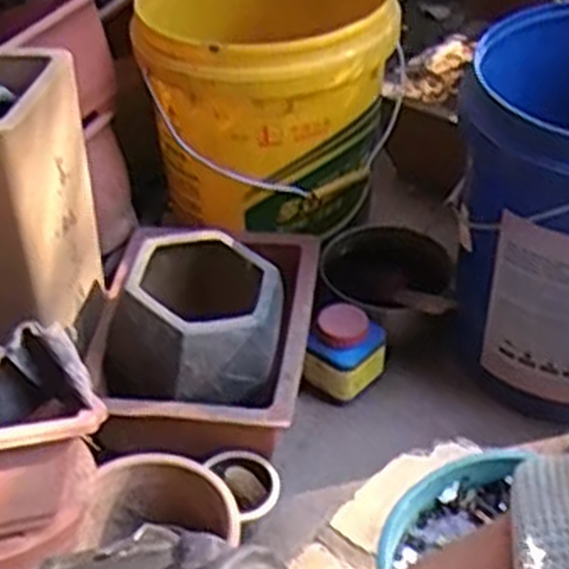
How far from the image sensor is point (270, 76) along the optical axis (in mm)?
998

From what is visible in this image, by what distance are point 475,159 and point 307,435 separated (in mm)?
348

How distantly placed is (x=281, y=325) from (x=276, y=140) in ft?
0.678

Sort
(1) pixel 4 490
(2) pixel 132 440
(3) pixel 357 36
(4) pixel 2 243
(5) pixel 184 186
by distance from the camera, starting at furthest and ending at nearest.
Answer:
1. (5) pixel 184 186
2. (3) pixel 357 36
3. (2) pixel 132 440
4. (4) pixel 2 243
5. (1) pixel 4 490

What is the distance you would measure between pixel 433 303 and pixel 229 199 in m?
0.262

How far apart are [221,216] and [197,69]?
18.2 cm

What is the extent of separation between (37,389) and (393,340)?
20.88 inches

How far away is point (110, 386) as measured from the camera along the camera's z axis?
0.985m

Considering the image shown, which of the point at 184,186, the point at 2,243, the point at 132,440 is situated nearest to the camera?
the point at 2,243

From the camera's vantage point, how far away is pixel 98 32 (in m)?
1.045

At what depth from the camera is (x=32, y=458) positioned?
63.5cm

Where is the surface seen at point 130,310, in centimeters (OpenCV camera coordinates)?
(-15.1, 2.5, 91.4)

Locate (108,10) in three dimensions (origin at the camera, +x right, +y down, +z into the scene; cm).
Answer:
(-20.2, -31.3, 108.7)

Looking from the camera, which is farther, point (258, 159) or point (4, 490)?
point (258, 159)

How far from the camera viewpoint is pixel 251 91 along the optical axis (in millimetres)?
1010

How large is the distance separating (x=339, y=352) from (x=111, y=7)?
47.2 cm

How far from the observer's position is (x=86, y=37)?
1022 millimetres

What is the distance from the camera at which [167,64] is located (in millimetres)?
1021

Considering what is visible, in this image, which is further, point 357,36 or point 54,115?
point 357,36

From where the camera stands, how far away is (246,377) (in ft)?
3.115

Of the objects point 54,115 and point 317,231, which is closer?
point 54,115

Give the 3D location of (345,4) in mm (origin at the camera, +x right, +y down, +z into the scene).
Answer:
(72, -335, 1162)

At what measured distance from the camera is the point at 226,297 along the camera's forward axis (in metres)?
1.032
